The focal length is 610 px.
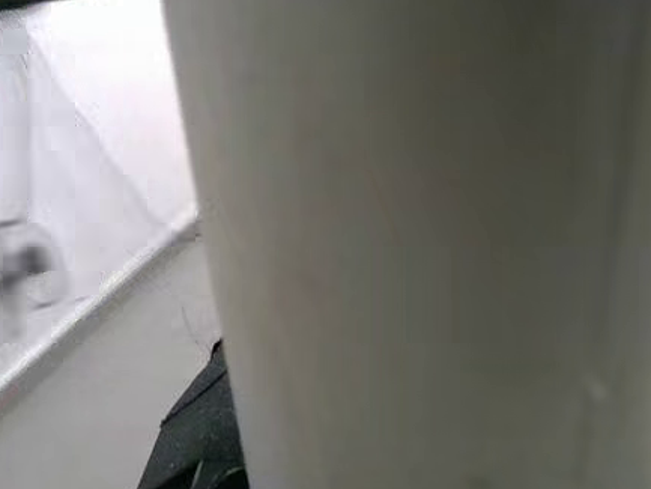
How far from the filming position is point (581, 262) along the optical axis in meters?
0.047

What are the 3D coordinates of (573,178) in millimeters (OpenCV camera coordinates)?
(19, -5, 44)

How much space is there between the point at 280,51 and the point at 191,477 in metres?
0.048

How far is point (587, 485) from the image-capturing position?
0.057 m

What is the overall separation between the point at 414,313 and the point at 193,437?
1.42 inches

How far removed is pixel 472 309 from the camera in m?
0.050

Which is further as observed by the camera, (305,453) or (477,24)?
(305,453)

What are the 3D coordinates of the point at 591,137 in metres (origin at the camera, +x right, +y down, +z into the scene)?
(0.020, -0.008, 0.043)

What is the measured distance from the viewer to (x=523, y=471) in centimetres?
5.6

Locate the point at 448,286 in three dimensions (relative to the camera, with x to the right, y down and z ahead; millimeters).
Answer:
(10, 3, 49)

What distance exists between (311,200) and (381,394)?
0.063 feet

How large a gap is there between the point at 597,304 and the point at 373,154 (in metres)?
0.022

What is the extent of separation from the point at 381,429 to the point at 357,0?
0.125 feet

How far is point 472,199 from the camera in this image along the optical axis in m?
0.046

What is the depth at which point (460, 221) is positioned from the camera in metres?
0.047

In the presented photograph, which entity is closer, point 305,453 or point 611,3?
point 611,3

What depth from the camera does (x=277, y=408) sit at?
0.063 m

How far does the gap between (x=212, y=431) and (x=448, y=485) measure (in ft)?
0.096

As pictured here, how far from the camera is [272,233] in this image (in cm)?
5.4

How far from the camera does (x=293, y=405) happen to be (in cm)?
6.1
